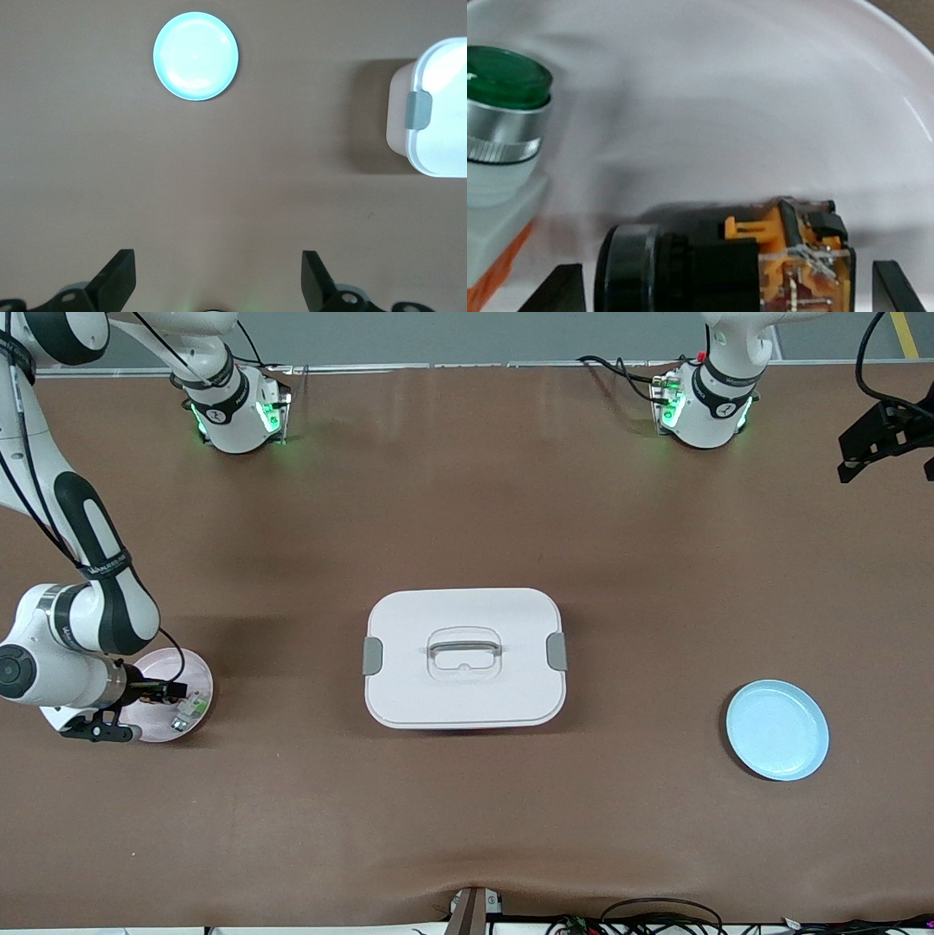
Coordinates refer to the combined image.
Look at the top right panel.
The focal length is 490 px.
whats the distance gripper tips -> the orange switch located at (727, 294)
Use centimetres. about 4.0 centimeters
